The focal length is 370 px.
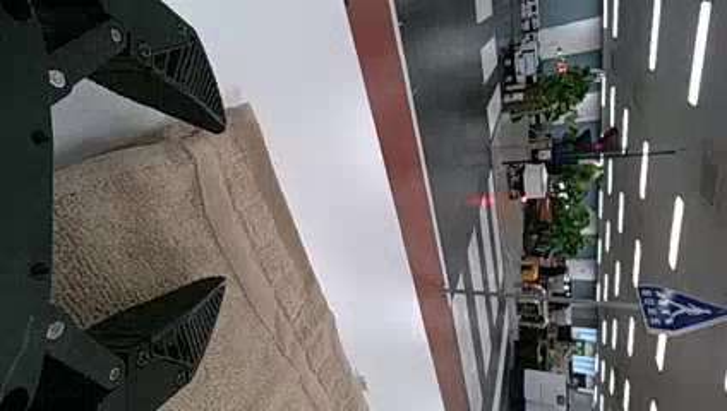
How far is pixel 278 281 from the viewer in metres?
0.25

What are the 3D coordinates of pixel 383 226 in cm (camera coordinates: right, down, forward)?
(2.1, 2.5, 40.5)

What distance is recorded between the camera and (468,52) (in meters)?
5.00

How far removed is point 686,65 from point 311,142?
7111 millimetres

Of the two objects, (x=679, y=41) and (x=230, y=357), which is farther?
(x=679, y=41)

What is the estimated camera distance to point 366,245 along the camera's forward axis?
1.206 feet

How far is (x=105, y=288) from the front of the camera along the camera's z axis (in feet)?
0.51

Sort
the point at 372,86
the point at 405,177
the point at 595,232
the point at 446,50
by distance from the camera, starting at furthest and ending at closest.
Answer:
the point at 595,232 > the point at 446,50 > the point at 405,177 > the point at 372,86

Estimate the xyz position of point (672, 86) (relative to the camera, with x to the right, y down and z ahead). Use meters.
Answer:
(4.879, -1.858, 5.798)

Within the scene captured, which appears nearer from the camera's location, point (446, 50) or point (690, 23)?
point (446, 50)

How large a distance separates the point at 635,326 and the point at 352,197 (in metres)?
10.05

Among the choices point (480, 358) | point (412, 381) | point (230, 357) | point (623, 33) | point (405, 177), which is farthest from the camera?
point (623, 33)

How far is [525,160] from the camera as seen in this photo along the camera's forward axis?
7160 mm

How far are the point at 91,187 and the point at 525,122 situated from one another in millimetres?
9624

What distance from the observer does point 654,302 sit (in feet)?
8.98

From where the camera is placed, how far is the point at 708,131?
179.12 inches

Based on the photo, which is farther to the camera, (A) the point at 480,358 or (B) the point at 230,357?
(A) the point at 480,358

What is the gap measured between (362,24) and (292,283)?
2254 mm

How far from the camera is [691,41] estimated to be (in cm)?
509.0

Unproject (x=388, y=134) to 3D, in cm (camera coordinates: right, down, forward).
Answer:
(16.5, -46.7, 249.7)

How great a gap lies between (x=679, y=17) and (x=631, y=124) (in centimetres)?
339.8

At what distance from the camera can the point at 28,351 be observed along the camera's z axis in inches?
3.92

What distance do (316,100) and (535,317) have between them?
9.22m
